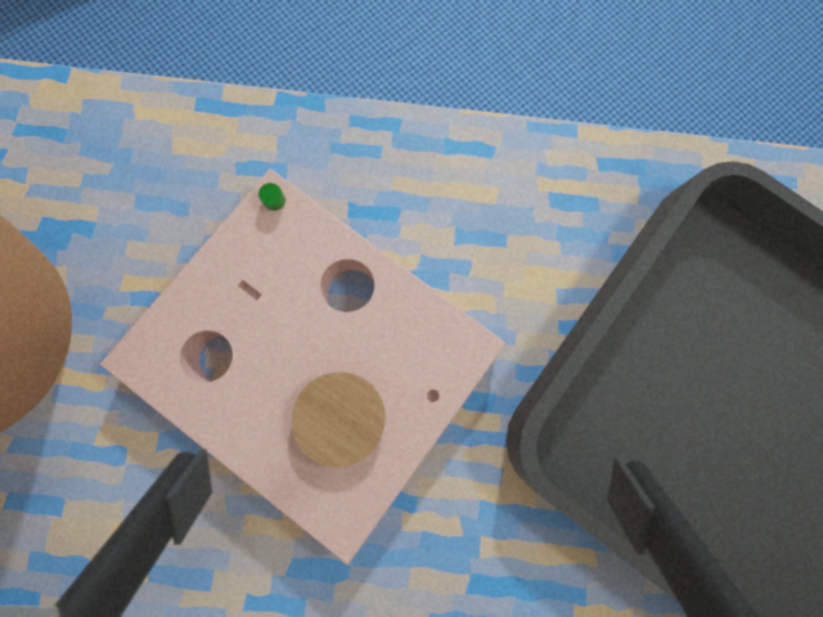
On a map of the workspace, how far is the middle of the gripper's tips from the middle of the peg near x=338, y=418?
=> approx. 3.1 centimetres
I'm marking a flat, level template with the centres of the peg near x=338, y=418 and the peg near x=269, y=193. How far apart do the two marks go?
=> approx. 11.6 centimetres
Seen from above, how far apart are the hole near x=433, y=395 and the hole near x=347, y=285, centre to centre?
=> approx. 6.9 centimetres
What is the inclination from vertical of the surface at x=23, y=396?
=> approx. 16°
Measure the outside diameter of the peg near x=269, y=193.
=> approx. 1.2 centimetres
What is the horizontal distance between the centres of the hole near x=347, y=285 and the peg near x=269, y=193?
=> approx. 5.9 centimetres
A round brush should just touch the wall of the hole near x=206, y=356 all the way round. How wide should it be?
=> approx. 2.6 centimetres
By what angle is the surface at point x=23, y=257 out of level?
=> approx. 77°
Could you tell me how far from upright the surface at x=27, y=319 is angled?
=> approx. 13°
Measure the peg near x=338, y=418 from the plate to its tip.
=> approx. 0.8 centimetres
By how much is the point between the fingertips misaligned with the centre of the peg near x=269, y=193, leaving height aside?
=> approx. 13.3 centimetres
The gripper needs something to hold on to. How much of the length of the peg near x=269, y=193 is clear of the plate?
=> approx. 0.8 centimetres
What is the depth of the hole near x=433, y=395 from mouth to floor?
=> approx. 0.5 centimetres
